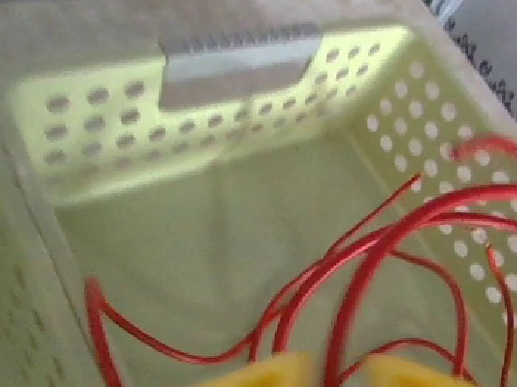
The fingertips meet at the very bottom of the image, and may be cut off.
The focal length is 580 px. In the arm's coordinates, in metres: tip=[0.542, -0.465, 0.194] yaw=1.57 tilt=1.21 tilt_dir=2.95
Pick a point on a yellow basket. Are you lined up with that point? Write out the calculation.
Yellow basket: at (242, 115)
Going straight down, the gripper lands: below the picture
Gap right in the picture: about 0.004 m
Gap up in the picture: about 0.171 m
Picture right, in the arm's axes = (cos(yaw), sin(yaw)) = (cos(1.57), sin(1.57)) = (0.001, 1.000)
Picture up, in the arm's axes = (-sin(yaw), cos(yaw)) = (-1.000, 0.001)
Move = gap right * picture right + gap up * picture up = 0.004 * (0.001, 1.000) + 0.171 * (-1.000, 0.001) = (-0.171, 0.004) m
New position = tip + move = (0.542, -0.465) + (-0.171, 0.004) = (0.371, -0.461) m
Length of the move = sqrt((-0.171)^2 + 0.004^2) = 0.171 m
Lined up (within 0.02 m)? 0.171 >= 0.02, so no
